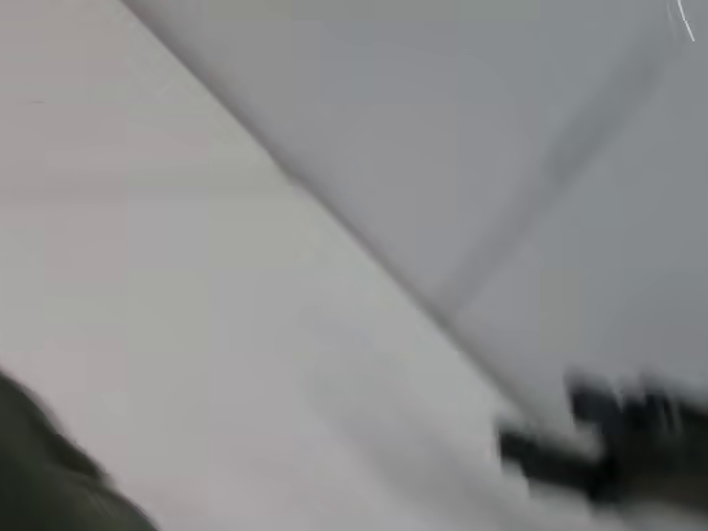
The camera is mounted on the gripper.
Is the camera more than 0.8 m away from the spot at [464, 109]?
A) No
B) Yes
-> A) No
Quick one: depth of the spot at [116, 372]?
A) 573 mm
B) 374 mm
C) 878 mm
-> B) 374 mm
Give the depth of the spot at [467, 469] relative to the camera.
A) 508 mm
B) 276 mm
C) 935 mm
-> A) 508 mm
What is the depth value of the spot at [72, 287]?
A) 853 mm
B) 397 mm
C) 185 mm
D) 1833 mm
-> B) 397 mm
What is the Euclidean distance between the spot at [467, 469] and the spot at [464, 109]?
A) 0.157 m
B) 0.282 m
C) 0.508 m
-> B) 0.282 m
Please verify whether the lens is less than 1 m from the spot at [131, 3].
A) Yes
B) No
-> A) Yes
